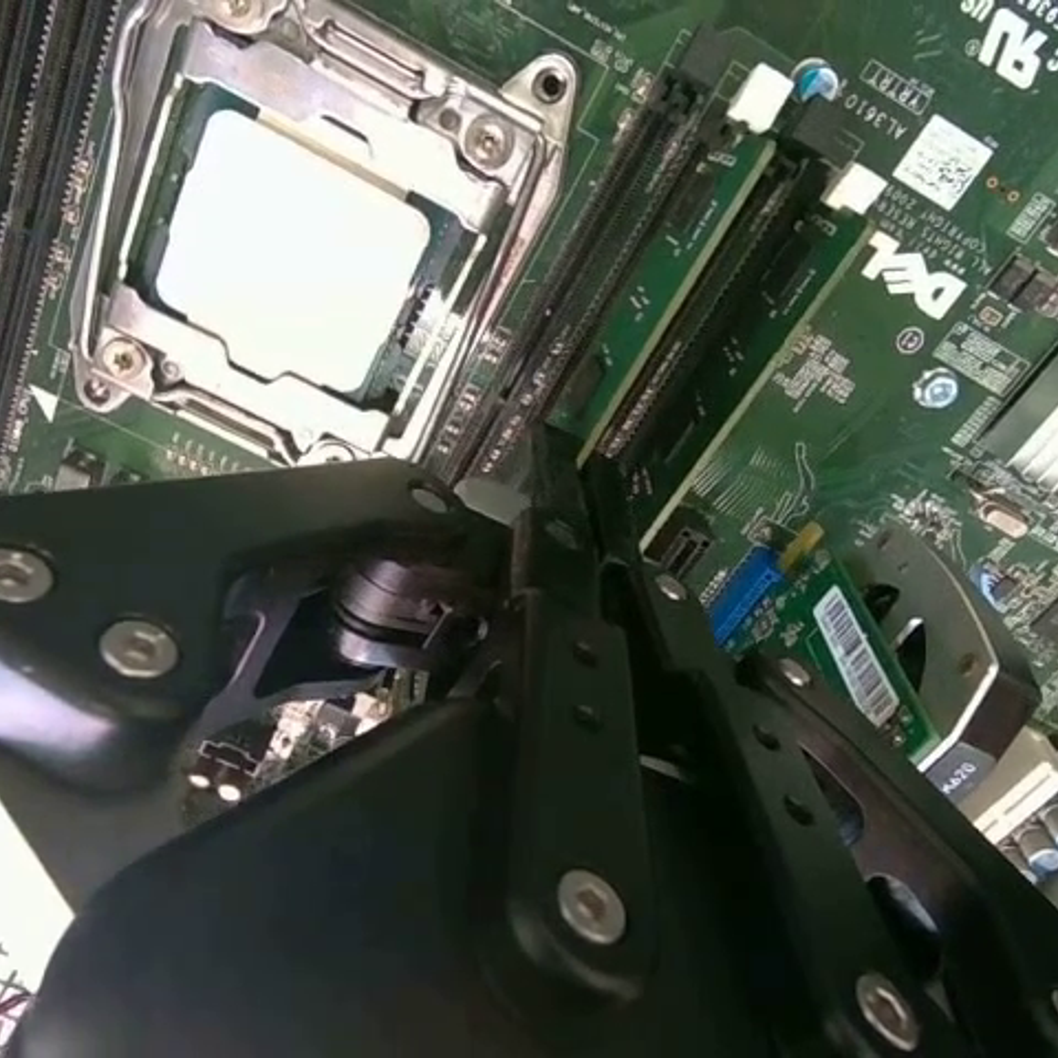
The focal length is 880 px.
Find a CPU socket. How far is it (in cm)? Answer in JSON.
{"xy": [322, 208], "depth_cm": 15.5}
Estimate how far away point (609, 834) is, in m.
0.07
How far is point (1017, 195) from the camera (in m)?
0.15
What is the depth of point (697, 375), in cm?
16.6
